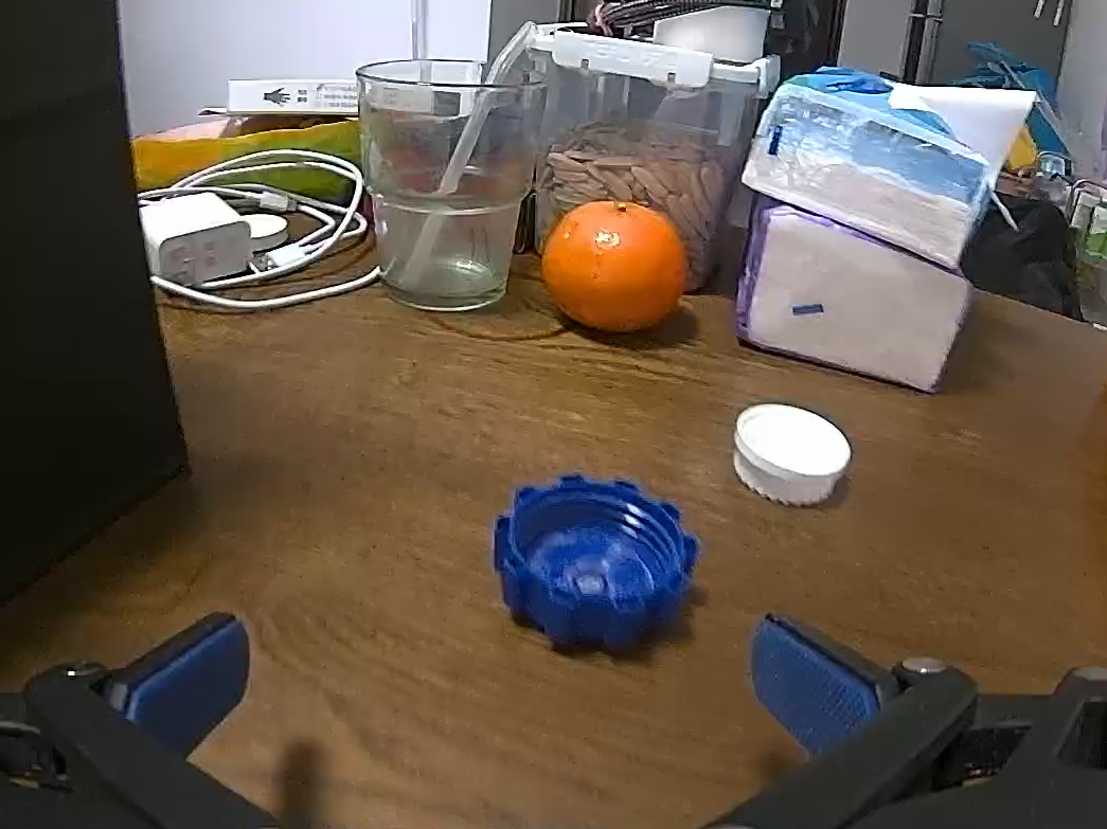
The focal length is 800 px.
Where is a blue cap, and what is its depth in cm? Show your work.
Pixel: (594, 564)
Edge pixels: (493, 554), (694, 576)
Apparent size = √((694 - 493)² + (576 - 554)²) = 202 px
Real size ≈ 5.4 cm
Distance = focal length · real size / apparent size = 800 · 5.4 / 202 = 21.4 cm
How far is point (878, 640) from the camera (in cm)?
21.1
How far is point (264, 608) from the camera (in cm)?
21.0
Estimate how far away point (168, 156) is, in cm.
46.2
